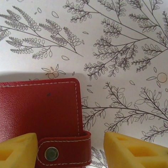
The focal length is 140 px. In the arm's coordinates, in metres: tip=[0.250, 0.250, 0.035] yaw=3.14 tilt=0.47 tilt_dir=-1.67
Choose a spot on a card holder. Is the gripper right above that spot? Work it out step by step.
Card holder: at (29, 111)
Spot straight below the gripper: (71, 138)
Offset right in the image ≈ -0.028 m
Offset up in the image ≈ 0.019 m
Image right, in the arm's axes = (cos(yaw), sin(yaw)) = (cos(3.14), sin(3.14)) = (-1.000, 0.002)
Image up, in the arm's axes = (-sin(yaw), cos(yaw)) = (-0.002, -1.000)
Move = offset right · image right + offset up · image up = -0.028 · (-1.000, 0.002) + 0.019 · (-0.002, -1.000) = (0.028, -0.019) m
Goal = tip + move = (0.250, 0.250) + (0.028, -0.019) = (0.278, 0.231) m
Distance to move = √(0.028² + (-0.019)²) = 0.034 m
Lined up (within 0.02 m)? 0.034 ≥ 0.02, so no
